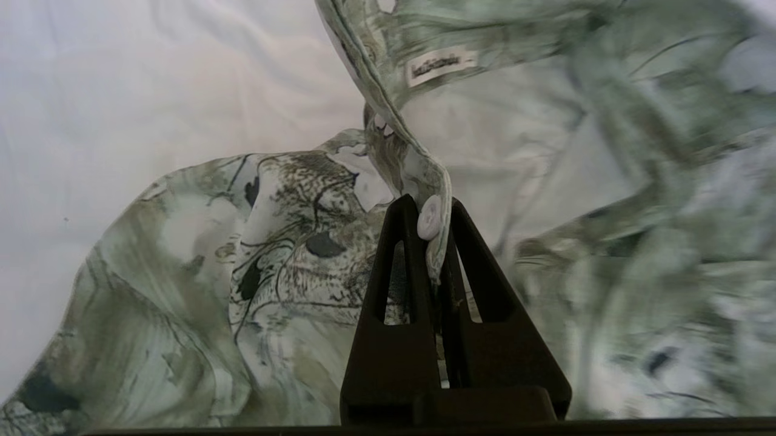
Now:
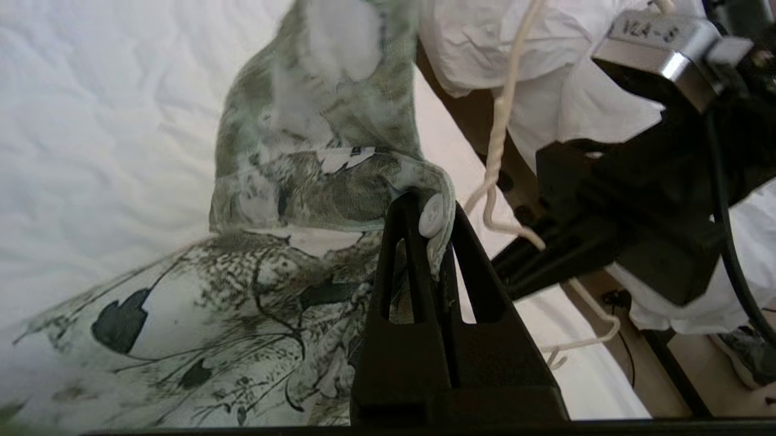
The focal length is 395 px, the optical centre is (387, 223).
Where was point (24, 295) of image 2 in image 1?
[299, 128]
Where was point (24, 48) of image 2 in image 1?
out of view
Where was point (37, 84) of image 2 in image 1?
out of view
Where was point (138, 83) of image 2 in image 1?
out of view
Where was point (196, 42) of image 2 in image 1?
out of view
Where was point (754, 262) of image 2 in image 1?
out of view
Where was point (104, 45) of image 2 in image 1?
out of view
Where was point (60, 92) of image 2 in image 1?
out of view
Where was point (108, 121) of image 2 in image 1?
out of view
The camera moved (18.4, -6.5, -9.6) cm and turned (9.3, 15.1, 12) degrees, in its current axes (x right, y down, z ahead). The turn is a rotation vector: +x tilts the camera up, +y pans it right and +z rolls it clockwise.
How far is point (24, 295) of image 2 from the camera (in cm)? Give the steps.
In image 1: (299, 128)
Lens distortion: small
Without the rotation = (299, 128) rotated by (-9.3, -15.1, -12) degrees = (171, 221)
Shift in x = 171 - 24 = 147 px
Pixels from centre = 171 - 387 = -216 px
Depth = (focal length * move right - pixels from centre * move ahead) / shift = (395 * 18.4 - (-216) * (-9.6)) / 147 = (7268 - 2073.6) / 147 = 5194.4 / 147 = 35.3 cm
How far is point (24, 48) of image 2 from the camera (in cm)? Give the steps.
In image 1: out of view, so can't triangulate
Depth by eye: about 44.0 cm
